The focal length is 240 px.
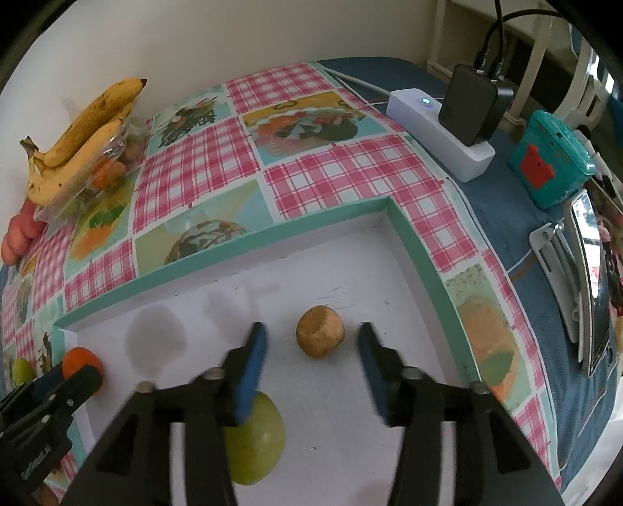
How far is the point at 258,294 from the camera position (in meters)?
0.14

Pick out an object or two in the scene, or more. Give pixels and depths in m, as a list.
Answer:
- green fruit (255, 440): 0.080 m
- brown fruit (320, 331): 0.108 m

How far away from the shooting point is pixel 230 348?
0.13 metres

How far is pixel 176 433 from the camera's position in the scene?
0.351 ft

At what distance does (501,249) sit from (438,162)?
0.09 m

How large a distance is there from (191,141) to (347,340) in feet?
0.81

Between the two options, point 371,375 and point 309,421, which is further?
point 309,421

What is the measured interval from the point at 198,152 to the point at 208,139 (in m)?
0.02

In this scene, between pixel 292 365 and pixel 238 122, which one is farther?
pixel 238 122

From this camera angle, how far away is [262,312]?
135 mm

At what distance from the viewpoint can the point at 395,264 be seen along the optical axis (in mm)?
141

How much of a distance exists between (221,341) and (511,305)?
0.652 feet

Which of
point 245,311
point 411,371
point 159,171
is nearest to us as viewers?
point 411,371

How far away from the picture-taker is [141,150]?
8.51 inches

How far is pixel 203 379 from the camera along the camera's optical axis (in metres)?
0.07

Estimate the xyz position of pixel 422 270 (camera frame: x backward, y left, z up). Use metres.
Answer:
(-0.119, -0.060, -0.002)

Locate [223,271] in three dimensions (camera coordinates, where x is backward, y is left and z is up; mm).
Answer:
(-141, 54, -3)

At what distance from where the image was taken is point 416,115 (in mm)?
171
